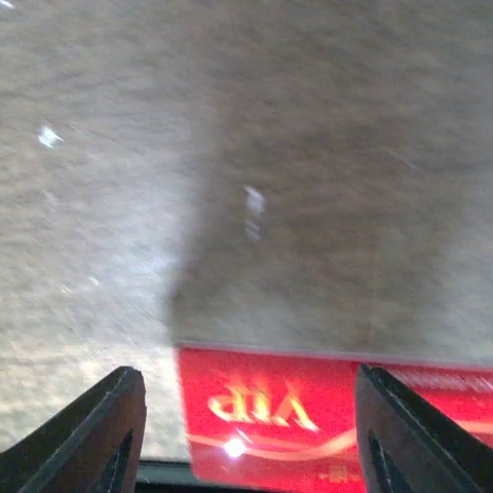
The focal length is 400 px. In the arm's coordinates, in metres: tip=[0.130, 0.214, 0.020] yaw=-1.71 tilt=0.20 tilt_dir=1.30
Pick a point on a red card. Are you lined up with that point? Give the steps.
Red card: pixel (271, 416)
Spot straight below the gripper: (257, 361)
Offset right in the image ≈ 0.005 m
Offset up in the image ≈ -0.019 m
Image right, in the arm's axes = (cos(yaw), sin(yaw)) = (cos(-1.71), sin(-1.71)) = (-0.139, -0.990)
Image up, in the arm's axes = (-sin(yaw), cos(yaw)) = (0.990, -0.139)
Move = offset right · image right + offset up · image up = 0.005 · (-0.139, -0.990) + (-0.019) · (0.990, -0.139) = (-0.020, -0.002) m
New position = tip + move = (0.130, 0.214) + (-0.020, -0.002) = (0.110, 0.212) m
Distance to move = √((-0.020)² + (-0.002)²) = 0.02010 m
Lined up (within 0.02 m)? 0.02010 ≥ 0.02, so no
